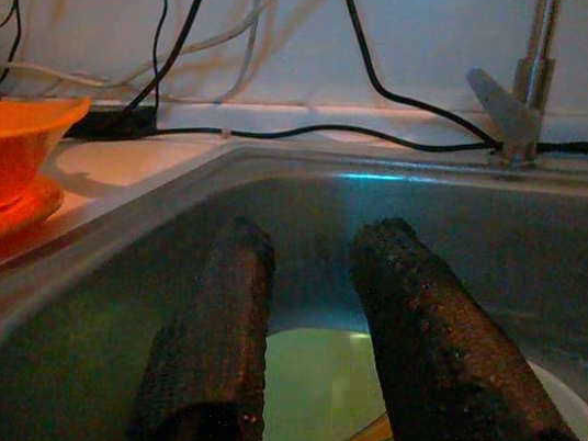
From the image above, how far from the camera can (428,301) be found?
0.228ft

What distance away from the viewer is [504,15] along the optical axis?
0.392 metres

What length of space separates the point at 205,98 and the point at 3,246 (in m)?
0.330

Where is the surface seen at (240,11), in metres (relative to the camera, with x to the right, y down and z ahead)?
(-0.058, -0.226, 0.469)

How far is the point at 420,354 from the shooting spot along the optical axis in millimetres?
67

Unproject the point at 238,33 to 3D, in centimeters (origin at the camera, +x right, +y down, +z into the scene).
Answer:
(-5.5, -18.5, 42.9)

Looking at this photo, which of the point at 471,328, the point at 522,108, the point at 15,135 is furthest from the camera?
the point at 522,108

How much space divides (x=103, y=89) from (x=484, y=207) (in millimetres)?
475

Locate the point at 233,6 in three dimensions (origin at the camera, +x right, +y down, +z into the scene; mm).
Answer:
(-66, -233, 470)

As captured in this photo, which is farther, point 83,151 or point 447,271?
point 83,151

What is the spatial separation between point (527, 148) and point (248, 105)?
11.62 inches

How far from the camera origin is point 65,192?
34.8 cm

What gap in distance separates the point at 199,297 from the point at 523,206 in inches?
14.18

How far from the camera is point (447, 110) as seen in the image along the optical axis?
1.453 feet

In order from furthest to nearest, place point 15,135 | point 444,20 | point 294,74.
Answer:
point 294,74 > point 444,20 > point 15,135

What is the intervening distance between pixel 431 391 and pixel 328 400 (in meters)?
0.262

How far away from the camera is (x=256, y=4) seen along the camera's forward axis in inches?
17.55

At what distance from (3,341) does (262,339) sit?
17.1 cm

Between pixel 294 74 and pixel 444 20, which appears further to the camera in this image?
pixel 294 74

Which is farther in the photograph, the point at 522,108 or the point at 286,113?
the point at 286,113

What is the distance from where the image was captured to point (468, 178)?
37.9 centimetres

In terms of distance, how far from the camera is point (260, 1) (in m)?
0.417

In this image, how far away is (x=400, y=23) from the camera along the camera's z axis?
0.423m
